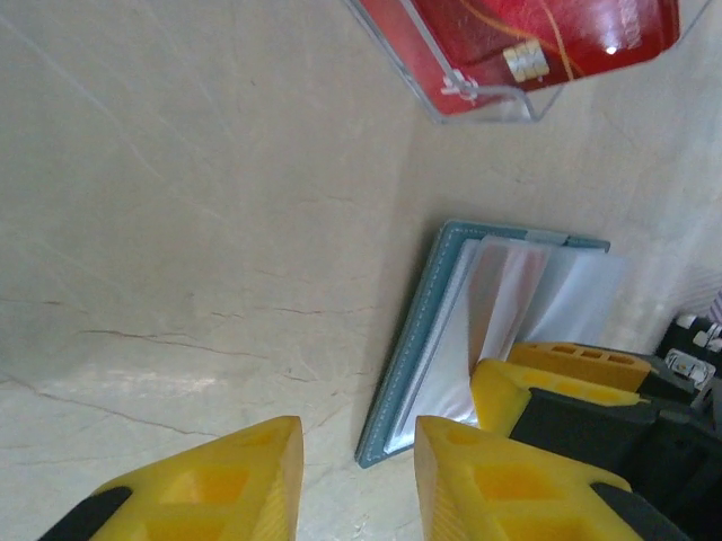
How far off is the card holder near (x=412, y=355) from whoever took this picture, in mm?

162 mm

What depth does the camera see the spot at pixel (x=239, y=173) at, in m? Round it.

0.10 m

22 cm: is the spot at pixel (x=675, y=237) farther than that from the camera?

Yes

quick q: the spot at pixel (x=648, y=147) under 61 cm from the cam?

Yes

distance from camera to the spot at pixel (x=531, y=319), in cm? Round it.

22 cm

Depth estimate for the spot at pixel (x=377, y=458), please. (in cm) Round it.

18 cm

